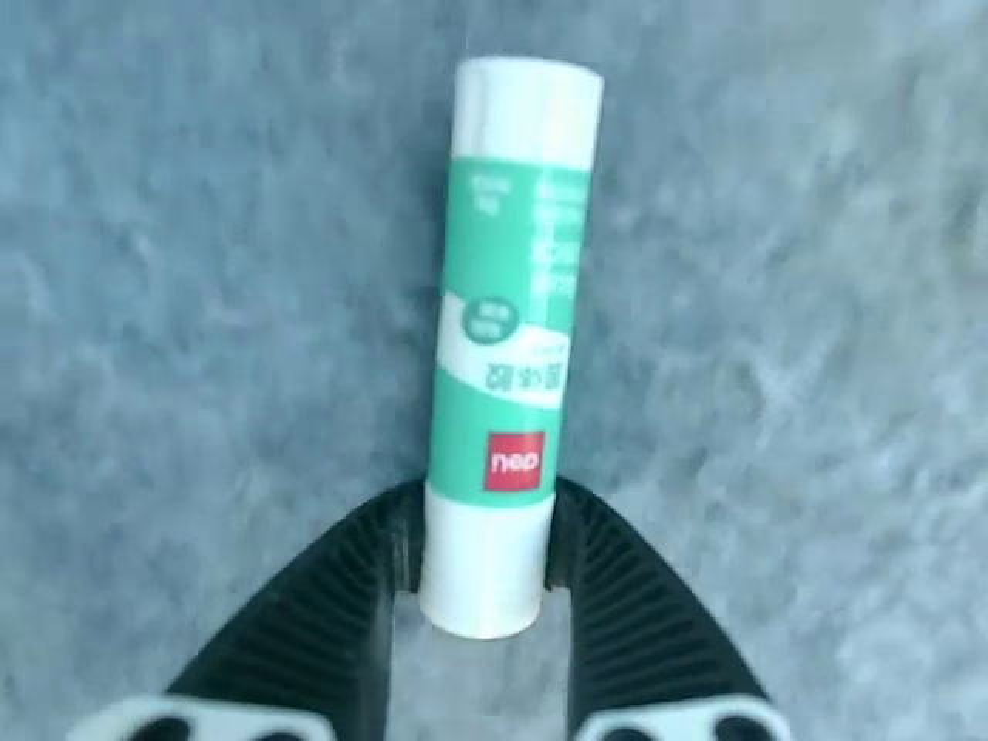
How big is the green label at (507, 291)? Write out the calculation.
True span ≈ 4.9 cm
Edge pixels: (485, 505), (521, 164)
Span in pixels = √((521 − 485)² + (505 − 164)²) = 343 px
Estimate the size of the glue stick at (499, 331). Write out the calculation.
True span ≈ 8.5 cm
Edge pixels: (464, 637), (532, 59)
Span in pixels = √((532 − 464)² + (637 − 59)²) = 582 px
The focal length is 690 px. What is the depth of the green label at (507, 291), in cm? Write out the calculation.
Distance from the camera = focal length × true span ÷ span in pixels = 690 × 4.9 ÷ 343 = 9.9 cm
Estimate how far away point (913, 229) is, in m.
0.108
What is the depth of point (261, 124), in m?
0.106
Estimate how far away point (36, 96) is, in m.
0.105
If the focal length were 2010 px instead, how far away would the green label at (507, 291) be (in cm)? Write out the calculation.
Distance from the camera = focal length × true span ÷ span in pixels = 2010 × 4.9 ÷ 343 = 28.7 cm
